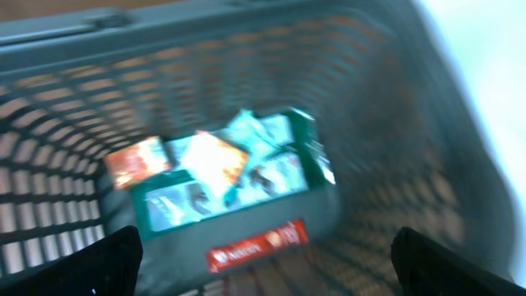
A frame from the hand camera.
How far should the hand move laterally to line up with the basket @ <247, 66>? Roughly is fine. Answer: For the basket @ <247, 66>: 0.02 m left.
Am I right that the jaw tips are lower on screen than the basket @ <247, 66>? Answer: Yes.
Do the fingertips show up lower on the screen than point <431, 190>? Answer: Yes.
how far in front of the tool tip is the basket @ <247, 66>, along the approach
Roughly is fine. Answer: About 0.25 m.
